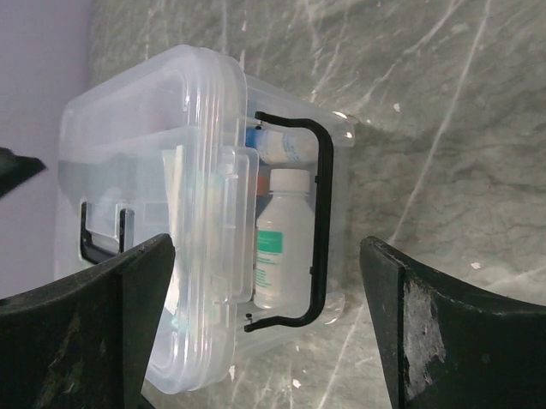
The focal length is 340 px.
> Looking at this photo, what's the depth of pixel <217, 20>? In millimetres, please. Roughly is fine. Tell me briefly.
Pixel <217, 20> sits 367 millimeters from the camera.
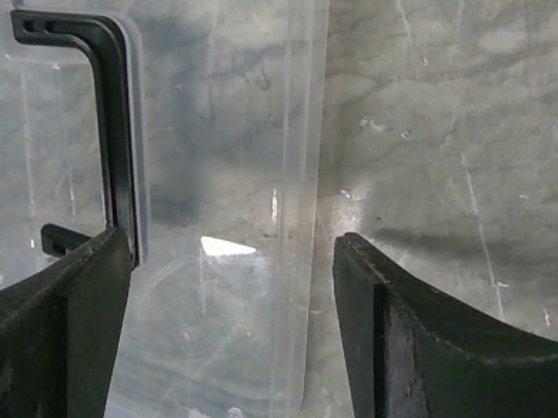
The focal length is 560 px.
> Looking at this photo, what's the depth of pixel <493, 119>? In millimetres, please. Roughly is fine. Tell me briefly.
Pixel <493, 119> sits 134 millimeters from the camera.
